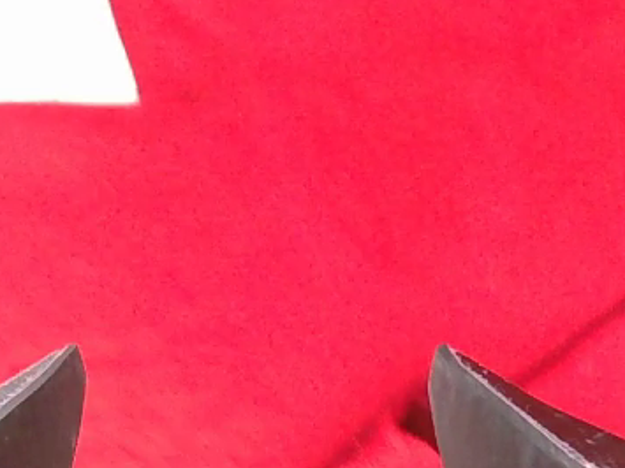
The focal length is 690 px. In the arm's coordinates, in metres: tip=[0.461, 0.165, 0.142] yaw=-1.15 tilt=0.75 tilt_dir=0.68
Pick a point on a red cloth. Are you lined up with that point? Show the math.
Red cloth: at (479, 102)
Where the gripper would land if it went straight down: (330, 281)
Offset right in the picture ≈ 0.052 m
Offset up in the picture ≈ 0.065 m
Picture right, in the arm's axes = (cos(yaw), sin(yaw)) = (cos(-1.15), sin(-1.15)) = (0.408, -0.913)
Picture up, in the arm's axes = (-sin(yaw), cos(yaw)) = (0.913, 0.408)
Move = offset right · picture right + offset up · picture up = 0.052 · (0.408, -0.913) + 0.065 · (0.913, 0.408) = (0.081, -0.021) m
Goal = tip + move = (0.461, 0.165) + (0.081, -0.021) = (0.542, 0.144) m
Length of the move = √(0.081² + (-0.021)²) = 0.084 m
Lined up (within 0.02 m)? 0.084 ≥ 0.02, so no
